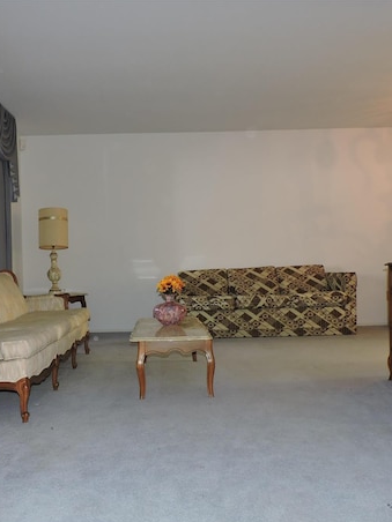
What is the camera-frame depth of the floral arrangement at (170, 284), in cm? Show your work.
Opposite edges: (156, 285), (184, 285)
Actual size across the view: about 20.6 cm
Apparent size = 184 - 156 = 28 px
Focal length: about 470 px
Distance = focal length * actual size / apparent size = 470 * 20.6 / 28 = 345.8 cm
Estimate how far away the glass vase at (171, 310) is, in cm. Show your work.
Opposite edges: (179, 301), (159, 323)
Actual size across the view: about 21.6 cm
Apparent size = sqrt((179 - 159)^2 + (323 - 301)^2) = 30 px
Distance = focal length * actual size / apparent size = 470 * 21.6 / 30 = 338.4 cm
